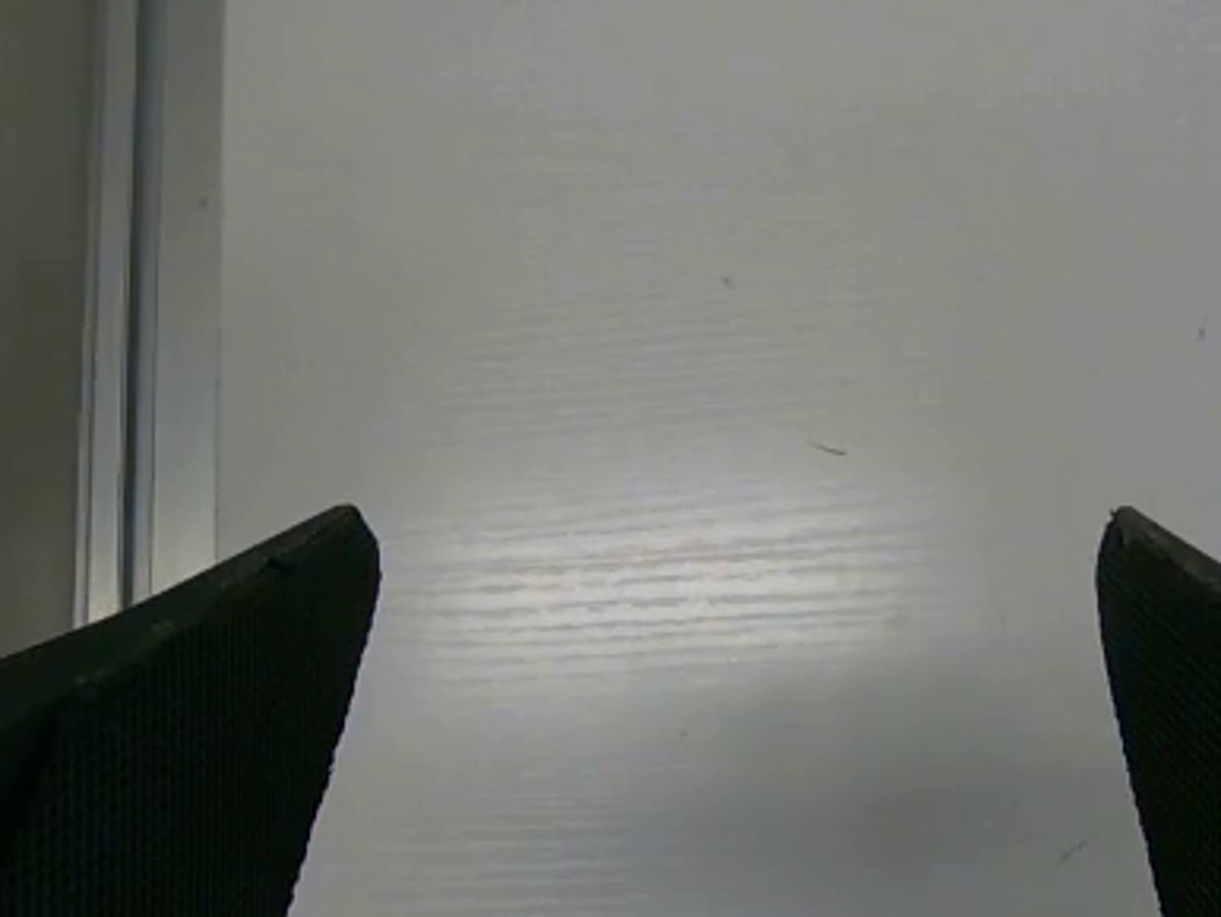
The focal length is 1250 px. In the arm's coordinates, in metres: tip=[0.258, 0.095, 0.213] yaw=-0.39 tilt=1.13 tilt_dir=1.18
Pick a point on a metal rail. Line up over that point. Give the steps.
Metal rail: pixel (150, 99)
Where the gripper would land: (761, 632)
Error right in the picture ≈ -0.186 m
Error up in the picture ≈ 0.156 m
Picture right, in the arm's axes = (cos(yaw), sin(yaw)) = (cos(-0.39), sin(-0.39)) = (0.925, -0.380)
Picture up, in the arm's axes = (-sin(yaw), cos(yaw)) = (0.380, 0.925)
Move = error right * picture right + error up * picture up = -0.186 * (0.925, -0.380) + 0.156 * (0.380, 0.925) = (-0.113, 0.215) m
Goal = tip + move = (0.258, 0.095) + (-0.113, 0.215) = (0.145, 0.310) m
Distance to move = sqrt((-0.113)^2 + 0.215^2) = 0.243 m
Lined up before the move (within 0.02 m)? 0.243 >= 0.02, so no
